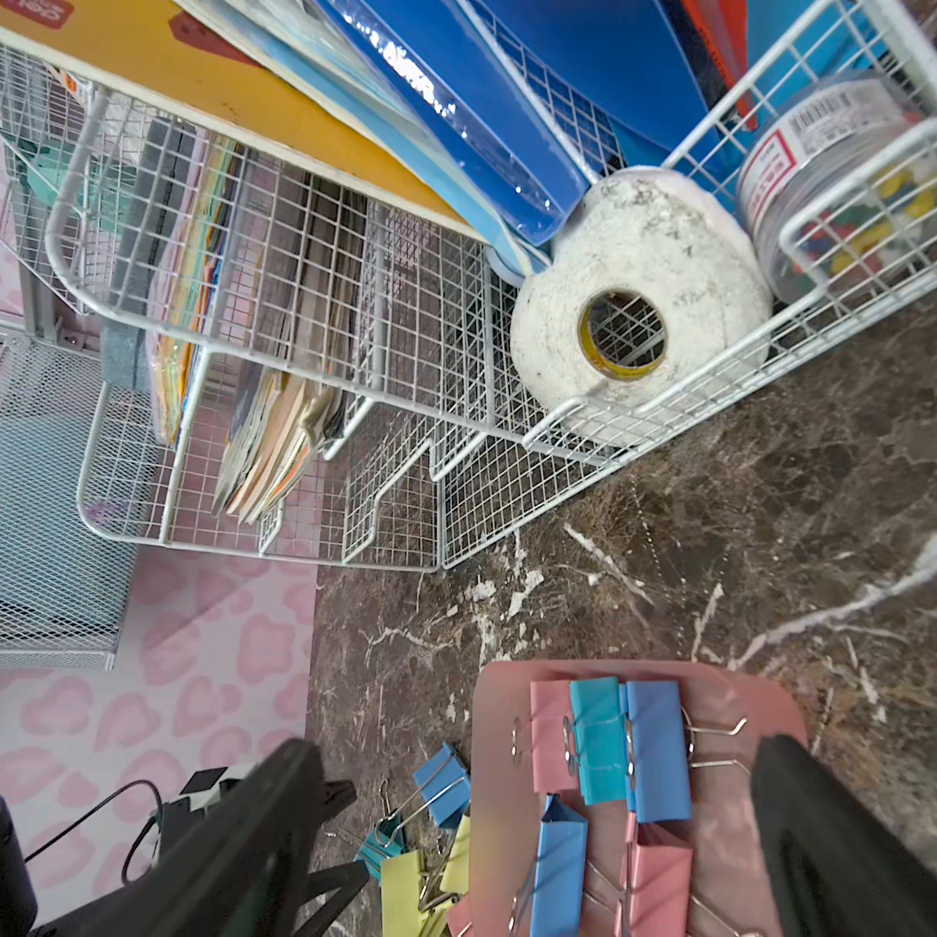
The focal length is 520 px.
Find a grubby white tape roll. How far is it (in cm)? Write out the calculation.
Location: (653, 290)
Edge pixels: (514, 365), (733, 217)
Size in pixels = √((733 − 514)² + (365 − 217)²) = 264 px
Real size ≈ 11.7 cm
Depth = focal length × real size / size in pixels = 520 × 11.7 / 264 = 23.0 cm
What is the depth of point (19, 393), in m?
0.641
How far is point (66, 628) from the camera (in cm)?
55.3
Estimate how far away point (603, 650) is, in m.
0.289
